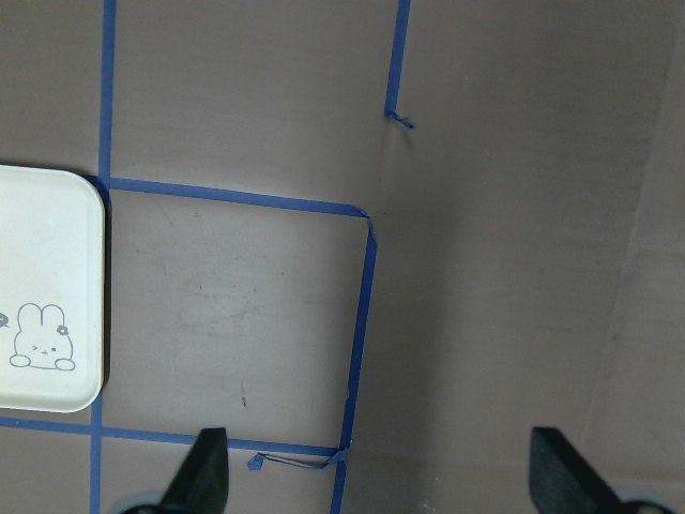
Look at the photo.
Prompt: Which is farther out, the spot at 659,422 or the spot at 485,93?
Response: the spot at 659,422

Prompt: how far away is the spot at 482,295 from the camera in this shot
Response: about 46 centimetres

Prompt: Say the depth of the spot at 278,374.
Response: about 47 centimetres

Prompt: From the camera, how far is the spot at 55,126?
Response: about 42 centimetres

Prompt: how far away is the spot at 55,126 from the spot at 250,284
Response: about 21 centimetres

Prompt: Range to the spot at 250,284?
Response: about 45 centimetres

